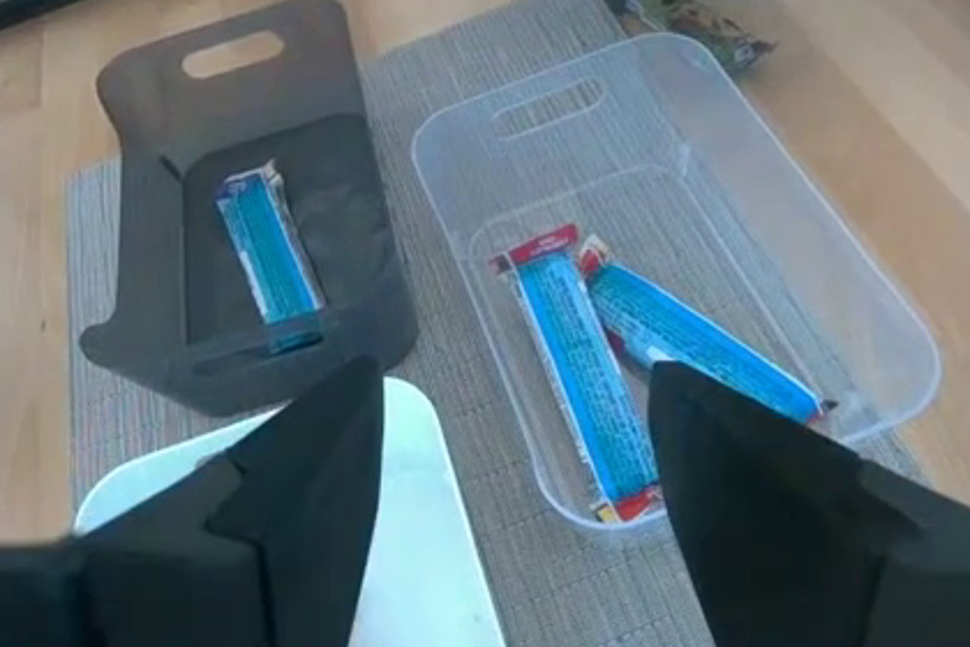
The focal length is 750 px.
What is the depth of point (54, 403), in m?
0.397
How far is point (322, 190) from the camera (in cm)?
43.5
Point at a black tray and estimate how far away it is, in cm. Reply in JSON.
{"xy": [158, 95], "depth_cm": 42.9}
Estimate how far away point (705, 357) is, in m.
0.320
